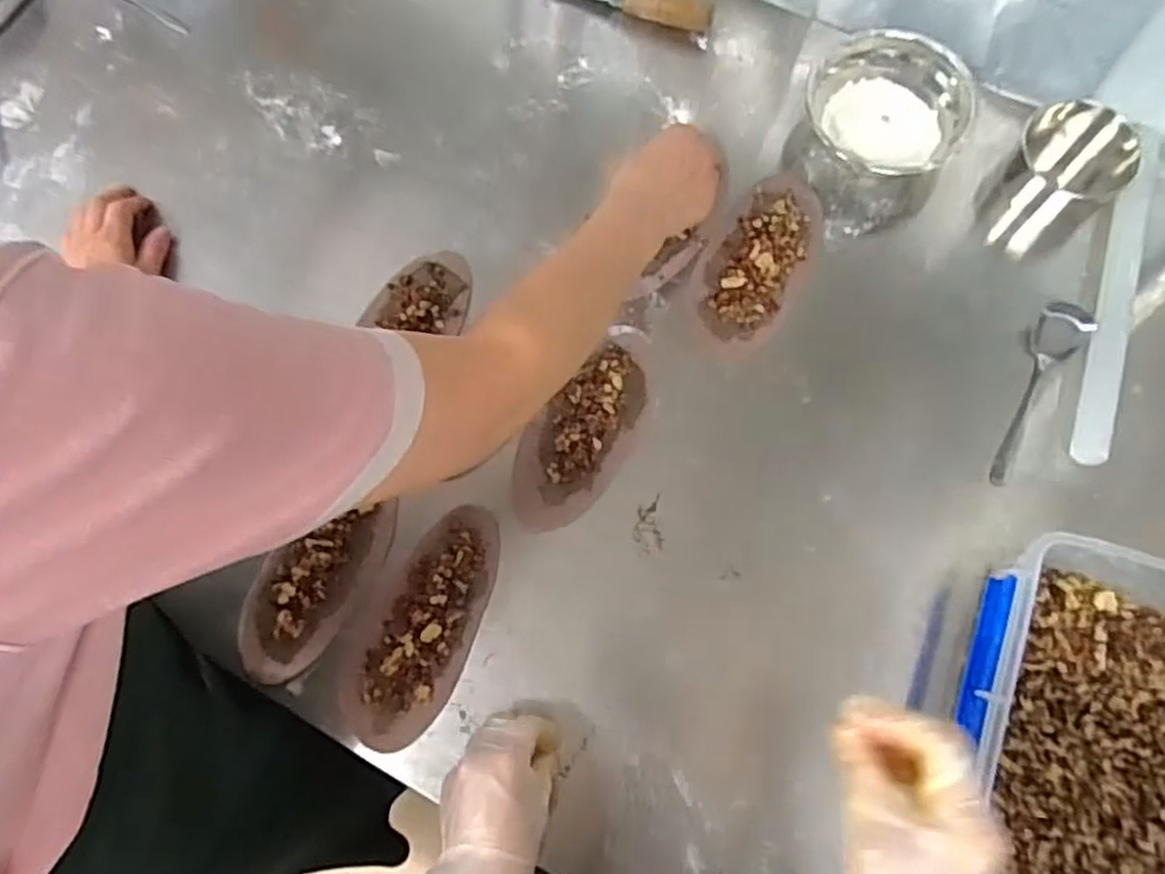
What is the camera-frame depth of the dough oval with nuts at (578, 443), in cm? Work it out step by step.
Edge pixels: (646, 345), (511, 497)
Physical size across the line of sight ≈ 17.3 cm
Size in the image = √((646 − 511)² + (497 − 345)²) = 203 px
Focal length ≈ 740 px
Distance = focal length × physical size / size in the image = 740 × 17.3 / 203 = 63.1 cm
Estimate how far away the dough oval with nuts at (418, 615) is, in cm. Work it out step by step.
Edge pixels: (477, 505), (366, 747)
Physical size across the line of sight ≈ 21.4 cm
Size in the image = √((477 − 366)² + (747 − 505)²) = 266 px
Distance = focal length × physical size / size in the image = 740 × 21.4 / 266 = 59.5 cm
